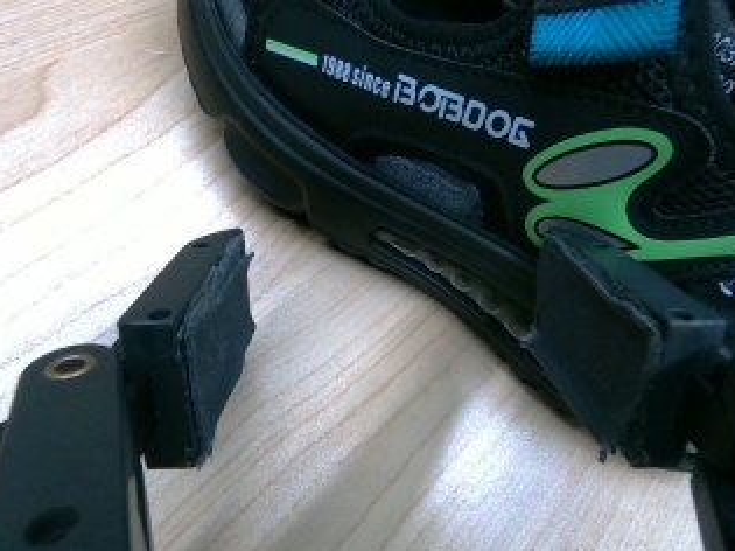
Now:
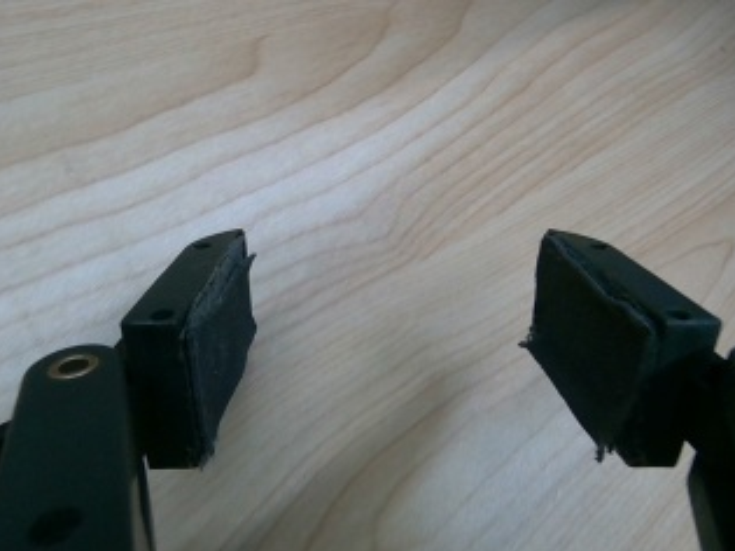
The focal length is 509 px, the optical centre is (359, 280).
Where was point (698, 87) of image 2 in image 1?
hidden
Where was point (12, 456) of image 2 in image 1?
on the gripper
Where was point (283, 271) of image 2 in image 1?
hidden
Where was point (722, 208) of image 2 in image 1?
hidden
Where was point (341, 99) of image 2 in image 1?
[152, 125]
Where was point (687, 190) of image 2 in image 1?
hidden
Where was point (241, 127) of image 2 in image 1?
[26, 180]
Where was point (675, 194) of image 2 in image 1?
hidden
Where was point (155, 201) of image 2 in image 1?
out of view
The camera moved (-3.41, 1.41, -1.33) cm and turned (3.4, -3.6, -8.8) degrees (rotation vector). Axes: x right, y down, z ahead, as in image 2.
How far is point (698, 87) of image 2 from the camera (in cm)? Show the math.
Same point in image 1: hidden, so can't triangulate
Depth ≈ 20.7 cm
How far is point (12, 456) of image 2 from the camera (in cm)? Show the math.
Same point in image 1: it moves with the camera, so can't triangulate
Depth ≈ 5.4 cm
